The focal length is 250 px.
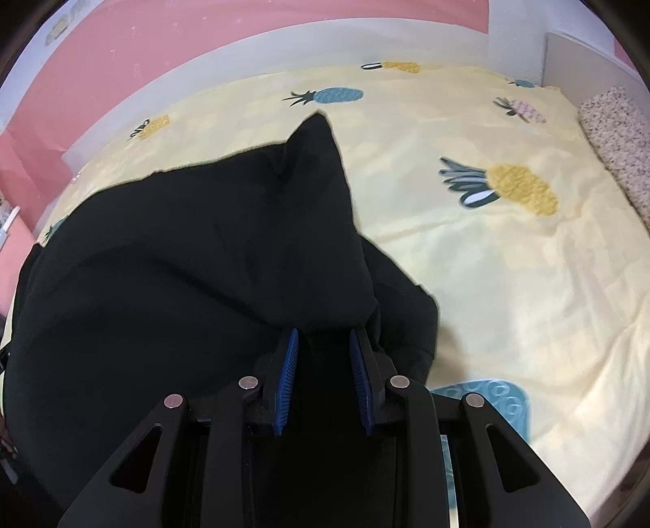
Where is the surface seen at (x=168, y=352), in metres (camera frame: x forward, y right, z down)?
(0.124, -0.092, 0.046)

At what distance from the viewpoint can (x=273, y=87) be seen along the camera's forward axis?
1.598 ft

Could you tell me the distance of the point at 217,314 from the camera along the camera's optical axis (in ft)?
0.442

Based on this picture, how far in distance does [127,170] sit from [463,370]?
676 mm

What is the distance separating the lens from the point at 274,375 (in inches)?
3.04

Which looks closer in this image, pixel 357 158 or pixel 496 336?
pixel 496 336

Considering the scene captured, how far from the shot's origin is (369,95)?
0.408m

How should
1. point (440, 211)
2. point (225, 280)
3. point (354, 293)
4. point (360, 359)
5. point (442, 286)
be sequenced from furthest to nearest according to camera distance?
point (440, 211), point (442, 286), point (225, 280), point (354, 293), point (360, 359)

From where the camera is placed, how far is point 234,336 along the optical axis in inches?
5.12

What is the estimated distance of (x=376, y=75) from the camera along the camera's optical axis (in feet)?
1.531

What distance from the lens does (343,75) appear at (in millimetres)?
481

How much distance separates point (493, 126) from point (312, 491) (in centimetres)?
52.9

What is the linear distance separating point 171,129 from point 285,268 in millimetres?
608

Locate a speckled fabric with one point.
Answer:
(618, 138)

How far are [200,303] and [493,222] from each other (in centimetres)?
24.9

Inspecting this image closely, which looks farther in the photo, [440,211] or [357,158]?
[357,158]

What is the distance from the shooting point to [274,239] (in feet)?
0.480

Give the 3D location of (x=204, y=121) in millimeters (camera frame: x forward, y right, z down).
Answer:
(443, -267, -346)
